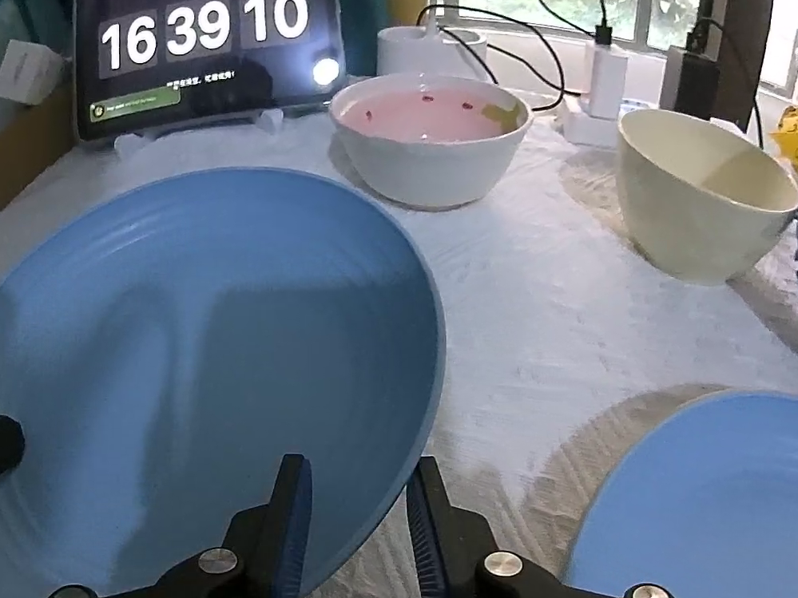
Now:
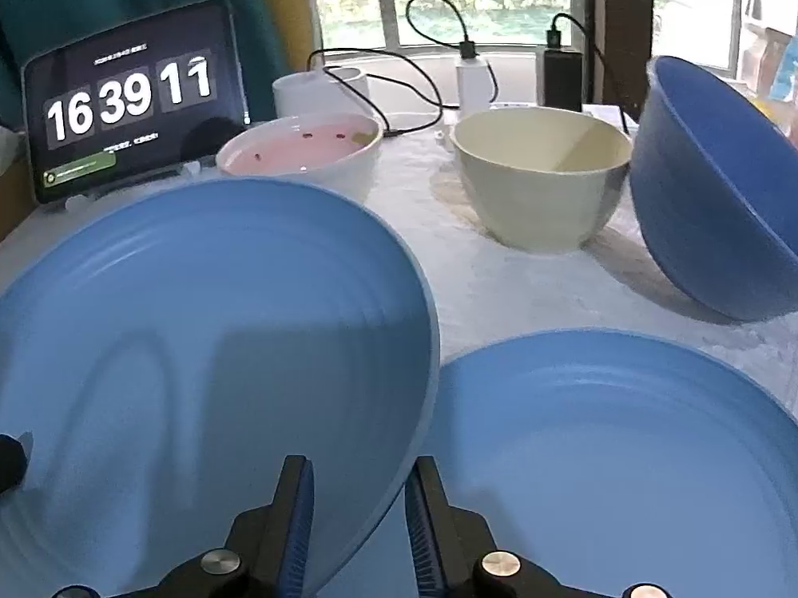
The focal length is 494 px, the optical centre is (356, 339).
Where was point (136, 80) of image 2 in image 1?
[214, 9]
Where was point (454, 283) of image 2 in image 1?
[613, 305]
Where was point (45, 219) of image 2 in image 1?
[86, 160]
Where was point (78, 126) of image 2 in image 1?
[138, 55]
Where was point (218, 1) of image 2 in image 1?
out of view
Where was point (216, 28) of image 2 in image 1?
out of view
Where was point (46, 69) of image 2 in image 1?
out of view
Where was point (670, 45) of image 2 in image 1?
hidden
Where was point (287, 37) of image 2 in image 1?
out of view
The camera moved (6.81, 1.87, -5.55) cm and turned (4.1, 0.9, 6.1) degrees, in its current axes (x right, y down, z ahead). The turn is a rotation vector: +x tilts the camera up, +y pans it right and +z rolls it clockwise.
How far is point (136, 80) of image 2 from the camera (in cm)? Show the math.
Same point in image 1: (214, 9)
Lens distortion: too large to triangulate
Depth by eye: about 42.3 cm
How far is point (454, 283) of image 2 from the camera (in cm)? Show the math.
Same point in image 1: (613, 305)
Lens distortion: too large to triangulate
Depth by eye: about 28.5 cm
